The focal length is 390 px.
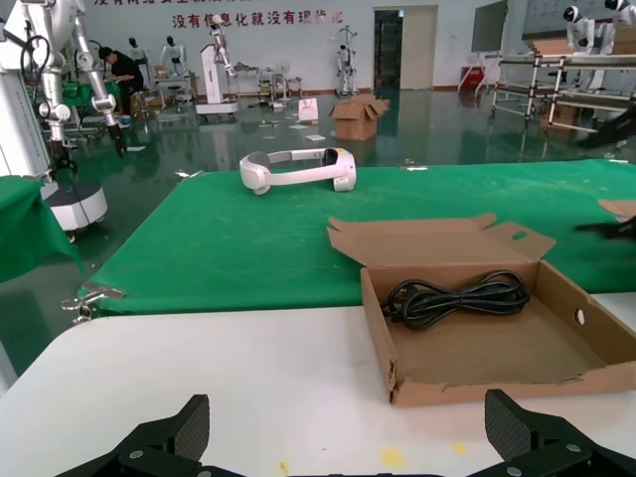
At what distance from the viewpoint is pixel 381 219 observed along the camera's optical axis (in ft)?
2.646

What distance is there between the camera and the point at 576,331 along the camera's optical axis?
1.482 feet

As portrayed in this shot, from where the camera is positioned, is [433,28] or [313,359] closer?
[313,359]

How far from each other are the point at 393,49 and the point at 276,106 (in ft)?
6.972

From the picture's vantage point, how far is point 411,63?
20.981 feet

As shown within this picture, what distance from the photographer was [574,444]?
10.9 cm

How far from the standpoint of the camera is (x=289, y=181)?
3.029ft

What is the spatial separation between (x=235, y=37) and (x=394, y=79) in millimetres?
2662

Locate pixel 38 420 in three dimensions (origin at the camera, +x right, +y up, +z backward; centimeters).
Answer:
(-27.0, -18.0, -37.6)

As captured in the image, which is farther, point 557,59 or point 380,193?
point 557,59

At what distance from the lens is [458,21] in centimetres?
618.1

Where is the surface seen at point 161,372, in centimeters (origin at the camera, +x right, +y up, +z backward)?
(-17.1, -15.1, -43.2)

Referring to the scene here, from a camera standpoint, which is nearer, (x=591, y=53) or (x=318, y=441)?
(x=318, y=441)

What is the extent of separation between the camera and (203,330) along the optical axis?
49.6cm

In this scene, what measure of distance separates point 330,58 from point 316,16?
647 mm

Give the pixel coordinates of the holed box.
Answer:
(498,383)

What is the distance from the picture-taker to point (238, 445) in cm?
34.4

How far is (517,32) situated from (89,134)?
19.731 feet
